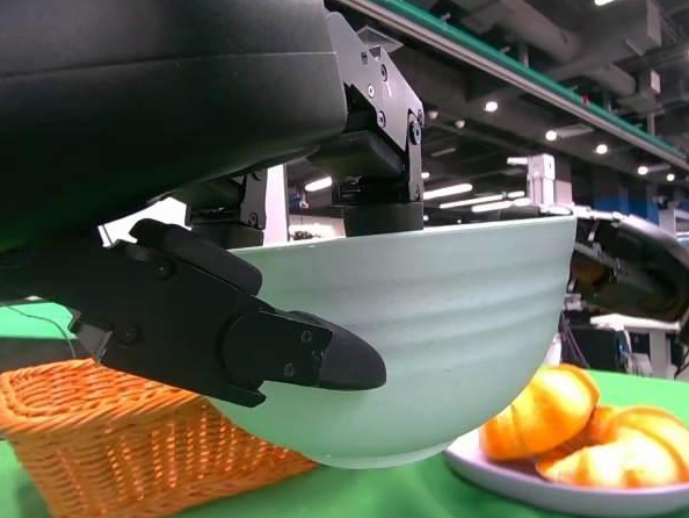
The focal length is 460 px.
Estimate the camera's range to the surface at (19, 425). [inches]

9.4 inches

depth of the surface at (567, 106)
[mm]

5107 millimetres

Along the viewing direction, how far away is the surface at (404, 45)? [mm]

4410 millimetres

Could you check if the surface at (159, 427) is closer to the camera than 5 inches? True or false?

false

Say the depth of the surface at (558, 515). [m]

0.270 metres

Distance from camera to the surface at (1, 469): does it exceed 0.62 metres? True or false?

false

